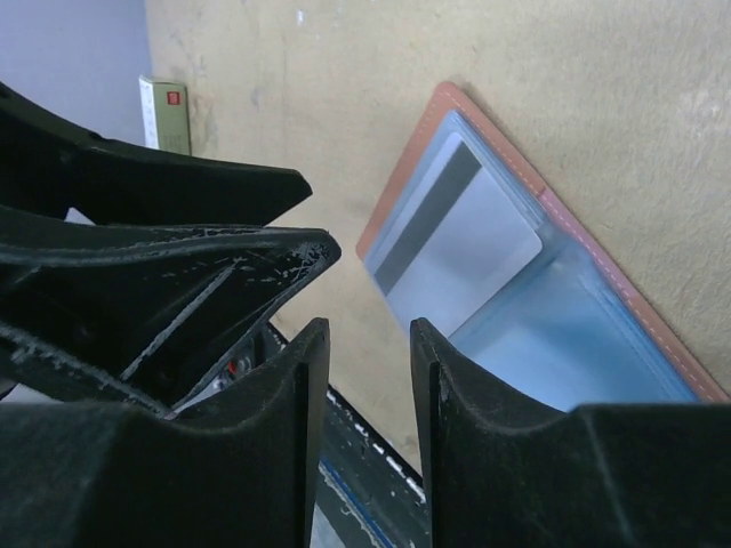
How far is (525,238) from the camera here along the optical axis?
0.149 meters

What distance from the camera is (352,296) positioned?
10.38 inches

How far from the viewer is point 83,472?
0.103ft

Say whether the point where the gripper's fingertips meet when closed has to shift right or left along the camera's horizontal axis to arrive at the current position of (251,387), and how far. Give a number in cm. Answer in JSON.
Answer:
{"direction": "left", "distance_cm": 2.3}

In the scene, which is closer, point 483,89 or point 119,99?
point 483,89

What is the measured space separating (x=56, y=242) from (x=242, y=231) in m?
0.049

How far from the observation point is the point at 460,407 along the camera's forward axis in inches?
2.98

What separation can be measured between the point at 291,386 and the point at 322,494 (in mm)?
288

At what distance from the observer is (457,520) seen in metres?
0.070

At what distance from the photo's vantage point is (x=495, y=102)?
0.515 feet

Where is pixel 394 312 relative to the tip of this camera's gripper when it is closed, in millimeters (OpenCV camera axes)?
(12, 0, 67)

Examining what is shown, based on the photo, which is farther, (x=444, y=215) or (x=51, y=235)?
(x=444, y=215)

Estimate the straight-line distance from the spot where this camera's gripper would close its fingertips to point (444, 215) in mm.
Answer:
57

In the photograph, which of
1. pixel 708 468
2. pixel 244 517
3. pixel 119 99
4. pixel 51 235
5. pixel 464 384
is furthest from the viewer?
pixel 119 99

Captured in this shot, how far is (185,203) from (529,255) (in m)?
0.132

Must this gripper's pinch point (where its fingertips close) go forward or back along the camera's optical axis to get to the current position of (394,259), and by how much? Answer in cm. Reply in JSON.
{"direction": "forward", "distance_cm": 5.9}

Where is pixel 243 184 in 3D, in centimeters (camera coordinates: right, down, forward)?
(-5.3, -3.9, 18.2)

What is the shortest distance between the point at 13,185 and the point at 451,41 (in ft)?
0.537

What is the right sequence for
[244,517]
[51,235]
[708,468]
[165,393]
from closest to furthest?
[708,468], [244,517], [51,235], [165,393]

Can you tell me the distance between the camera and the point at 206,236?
0.439 ft

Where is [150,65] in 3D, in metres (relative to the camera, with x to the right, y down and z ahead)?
(-0.296, -0.285, 0.588)

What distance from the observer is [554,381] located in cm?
15.1

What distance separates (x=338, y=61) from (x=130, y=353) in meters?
0.172

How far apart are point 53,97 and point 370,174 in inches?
20.94

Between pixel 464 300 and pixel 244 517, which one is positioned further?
pixel 464 300

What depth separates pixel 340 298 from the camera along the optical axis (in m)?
0.275

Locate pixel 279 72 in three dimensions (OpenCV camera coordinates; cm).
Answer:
(-6.0, -13.2, 28.4)
